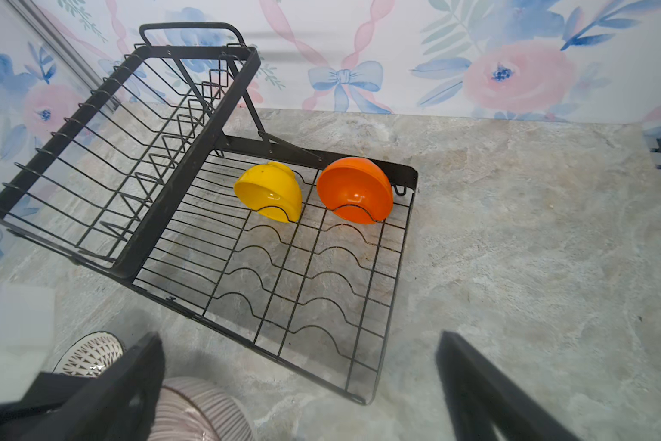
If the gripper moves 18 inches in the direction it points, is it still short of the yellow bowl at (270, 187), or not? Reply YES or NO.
NO.
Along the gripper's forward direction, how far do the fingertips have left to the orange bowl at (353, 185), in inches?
12.7 inches.
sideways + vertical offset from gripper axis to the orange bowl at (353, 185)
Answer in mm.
82 millimeters to the right, 110 millimeters down.
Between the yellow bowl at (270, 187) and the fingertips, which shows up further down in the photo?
The fingertips.
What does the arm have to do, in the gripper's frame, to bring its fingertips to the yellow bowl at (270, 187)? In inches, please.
1.6 inches to the left, 3.9 inches down, 11.7 inches forward.
